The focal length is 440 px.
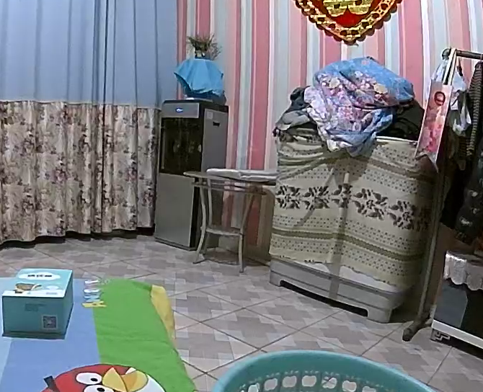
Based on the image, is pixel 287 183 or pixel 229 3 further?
pixel 229 3

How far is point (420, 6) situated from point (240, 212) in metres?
1.795

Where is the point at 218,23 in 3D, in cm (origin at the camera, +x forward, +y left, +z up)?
(319.9, 9.2, 131.5)

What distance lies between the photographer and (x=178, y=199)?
308.7 cm

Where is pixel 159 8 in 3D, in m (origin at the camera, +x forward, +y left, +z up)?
(3.264, 0.538, 1.496)

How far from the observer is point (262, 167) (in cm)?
304.9

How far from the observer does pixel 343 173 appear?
2.174 m

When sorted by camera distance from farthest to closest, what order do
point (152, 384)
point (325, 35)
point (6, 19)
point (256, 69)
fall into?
point (256, 69), point (325, 35), point (6, 19), point (152, 384)

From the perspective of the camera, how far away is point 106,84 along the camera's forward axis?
9.682ft

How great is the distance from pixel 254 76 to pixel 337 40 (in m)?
0.674

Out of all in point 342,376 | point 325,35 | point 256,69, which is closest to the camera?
point 342,376

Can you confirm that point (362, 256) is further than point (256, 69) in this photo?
No

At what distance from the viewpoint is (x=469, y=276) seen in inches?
73.14

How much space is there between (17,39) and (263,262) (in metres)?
2.100

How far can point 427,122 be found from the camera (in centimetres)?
188.9

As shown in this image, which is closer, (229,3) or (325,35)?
(325,35)

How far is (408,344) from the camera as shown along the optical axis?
1.833 m

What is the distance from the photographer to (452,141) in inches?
74.45

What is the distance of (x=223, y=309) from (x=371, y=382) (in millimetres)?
1578

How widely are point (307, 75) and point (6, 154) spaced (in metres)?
1.955

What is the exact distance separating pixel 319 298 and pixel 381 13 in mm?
1719

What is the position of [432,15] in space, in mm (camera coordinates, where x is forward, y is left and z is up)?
(2285, -1171, 1088)

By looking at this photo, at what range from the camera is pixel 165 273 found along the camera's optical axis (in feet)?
7.875
